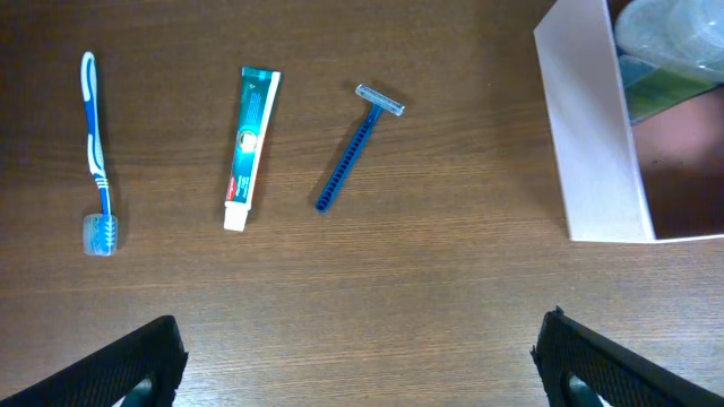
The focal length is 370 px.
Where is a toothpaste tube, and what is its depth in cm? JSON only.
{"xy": [260, 80], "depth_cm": 32.7}
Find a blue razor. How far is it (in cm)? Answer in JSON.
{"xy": [365, 92], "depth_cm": 31.6}
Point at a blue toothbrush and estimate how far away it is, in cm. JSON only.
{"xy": [98, 222], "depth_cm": 31.7}
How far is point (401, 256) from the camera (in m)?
0.315
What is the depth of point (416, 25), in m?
0.334
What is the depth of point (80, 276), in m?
0.326
